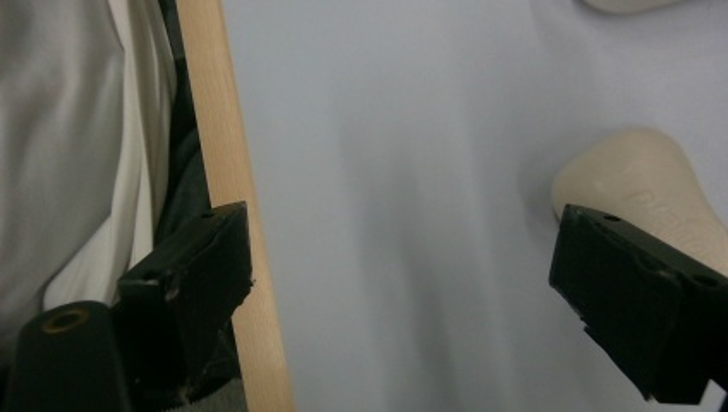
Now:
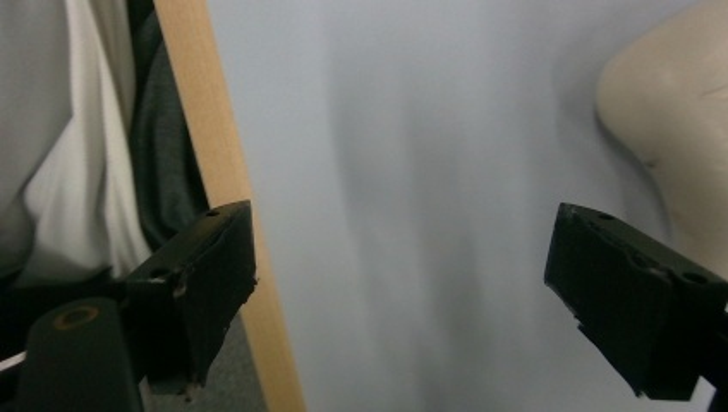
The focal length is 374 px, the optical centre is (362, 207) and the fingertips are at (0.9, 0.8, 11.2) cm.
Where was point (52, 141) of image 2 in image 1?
[85, 240]
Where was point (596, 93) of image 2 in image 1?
[551, 197]
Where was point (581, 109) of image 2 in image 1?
[543, 209]
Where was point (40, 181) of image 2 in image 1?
[65, 277]
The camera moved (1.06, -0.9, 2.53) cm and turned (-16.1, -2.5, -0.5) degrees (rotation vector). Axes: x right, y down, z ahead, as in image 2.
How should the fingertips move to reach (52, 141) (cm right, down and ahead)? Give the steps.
Match in image 1: (85, 240)
Lens distortion: small
With the camera's turn undone = (85, 240) rotated by (16.1, 2.5, 0.5) degrees = (106, 132)
Parallax in x = 106 - 52 = 54 px
Pixels from centre = 106 - 362 = -256 px
Depth = (focal length * move right - pixels from centre * move ahead) / parallax = (374 * 1.06 - (-256) * 2.53) / 54 = (396.44 - (-647.68)) / 54 = 1044.12 / 54 = 19.3 cm
Right of the camera ~ -16.2 cm
Down from the camera ~ -3.4 cm
From the fingertips = (right, down, depth) - fingertips = (-16.2, -3.4, 19.3) - (0.9, 0.8, 11.2) = (-17.1, -4.2, 8.1) cm
Between the fingers? no
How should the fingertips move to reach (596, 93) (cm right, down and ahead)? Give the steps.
Match in image 1: (551, 197)
Lens distortion: small, but the point shifts too little to triangulate reliably
Estimated depth ~ 12.0 cm
Right of the camera = (x - centre x) * depth / focal length = (596 - 362) * 12.0 / 374 = 7.5 cm
Down from the camera = (y - centre y) * depth / focal length = (93 - 207) * 12.0 / 374 = -3.7 cm
From the fingertips = (right, down, depth) - fingertips = (7.5, -3.7, 12.0) - (0.9, 0.8, 11.2) = (6.6, -4.5, 0.8) cm
Between the fingers? no
